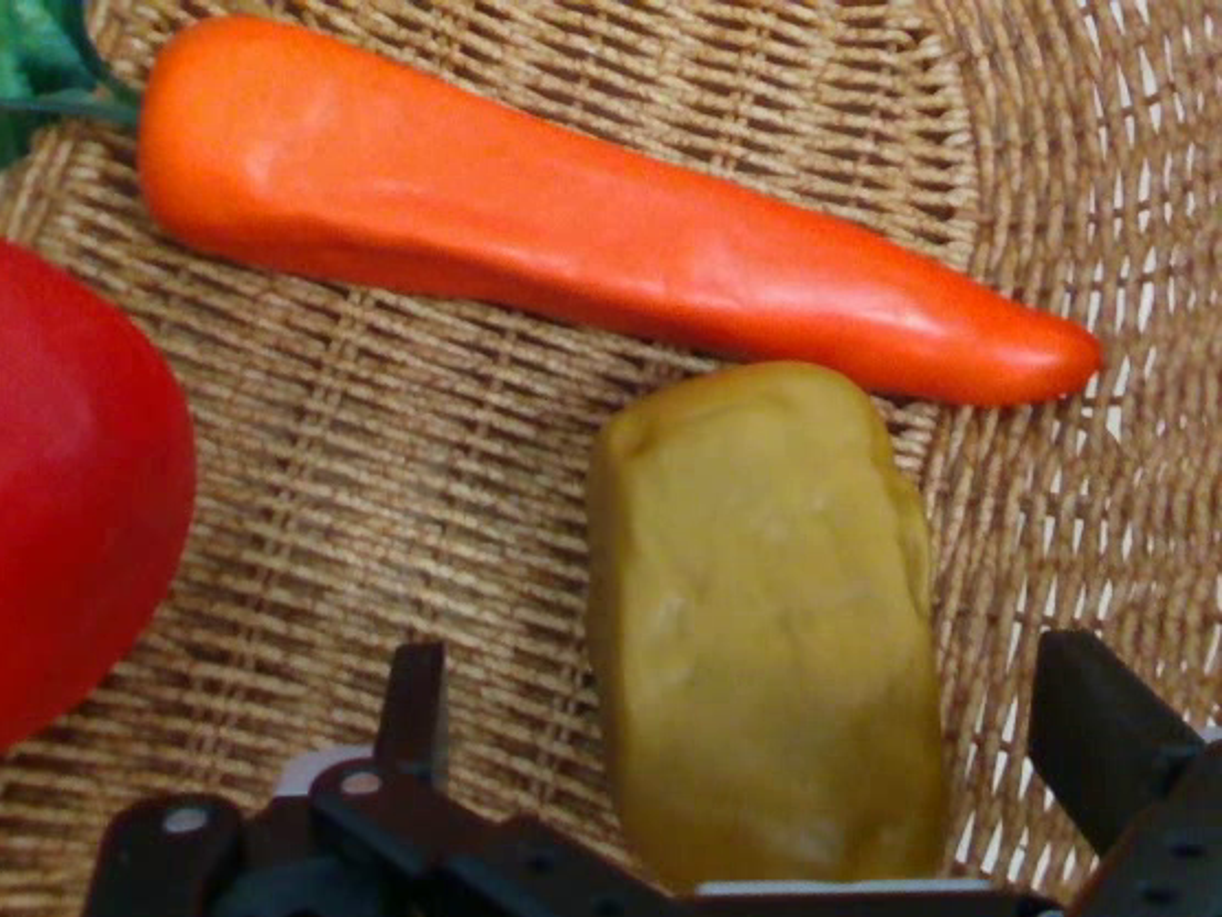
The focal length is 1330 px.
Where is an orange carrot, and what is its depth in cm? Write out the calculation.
Location: (302, 155)
Endpoints: (146, 106), (1062, 393)
Size in pixels = sqrt((1062 - 146)^2 + (393 - 106)^2) = 960 px
Actual size ≈ 17.0 cm
Depth = focal length * actual size / size in pixels = 1330 * 17.0 / 960 = 23.6 cm
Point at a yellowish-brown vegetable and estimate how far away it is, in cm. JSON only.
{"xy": [761, 638], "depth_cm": 19.8}
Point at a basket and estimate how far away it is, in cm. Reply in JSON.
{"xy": [394, 440], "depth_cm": 25.1}
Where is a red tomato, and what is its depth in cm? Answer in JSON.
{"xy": [7, 462], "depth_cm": 18.3}
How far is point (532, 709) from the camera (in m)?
0.24
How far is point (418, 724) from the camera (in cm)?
15.5
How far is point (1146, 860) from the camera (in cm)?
11.3
